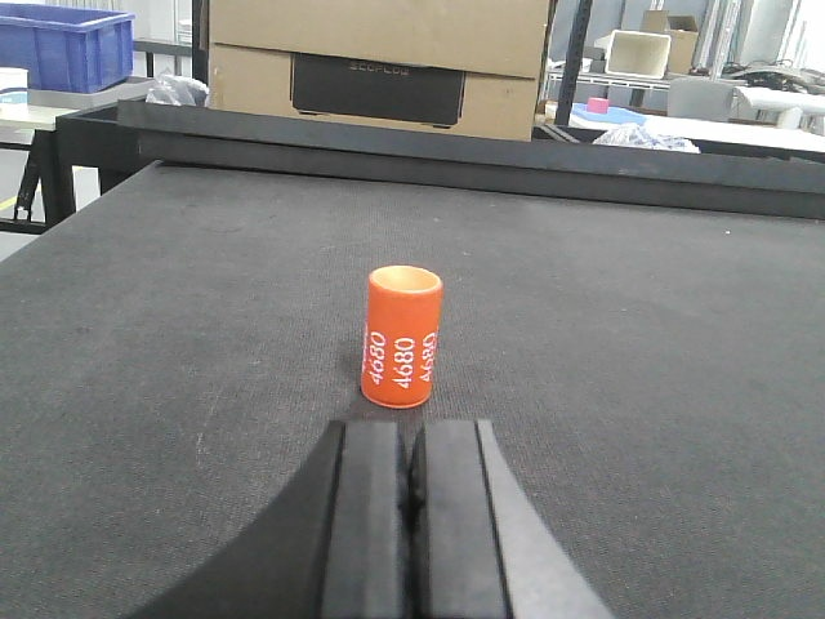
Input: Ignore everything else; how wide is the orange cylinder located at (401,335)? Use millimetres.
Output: Around 46 mm
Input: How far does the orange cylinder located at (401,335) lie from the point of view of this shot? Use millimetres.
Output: Around 376 mm
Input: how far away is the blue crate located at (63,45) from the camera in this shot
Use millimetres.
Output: Around 1314 mm
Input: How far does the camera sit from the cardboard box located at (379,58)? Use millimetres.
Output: Around 869 mm
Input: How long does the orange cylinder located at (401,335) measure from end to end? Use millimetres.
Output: Around 89 mm
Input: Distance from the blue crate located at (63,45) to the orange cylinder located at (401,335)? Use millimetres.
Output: Around 1270 mm
